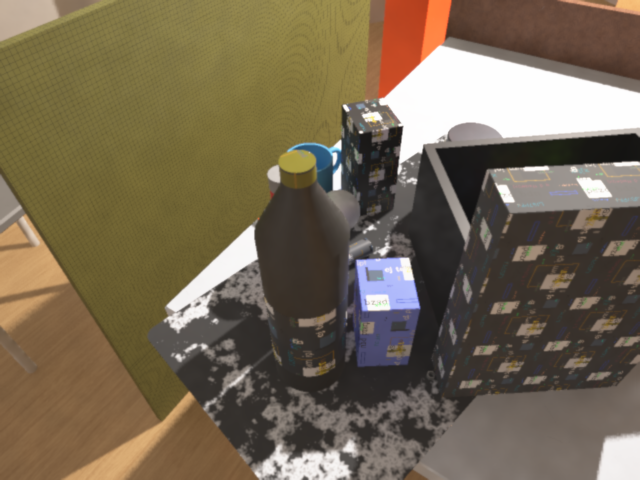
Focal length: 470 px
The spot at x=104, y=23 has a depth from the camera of 0.692m.
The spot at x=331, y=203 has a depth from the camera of 0.410m.
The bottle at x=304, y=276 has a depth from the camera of 0.411m.
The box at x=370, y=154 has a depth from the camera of 0.693m.
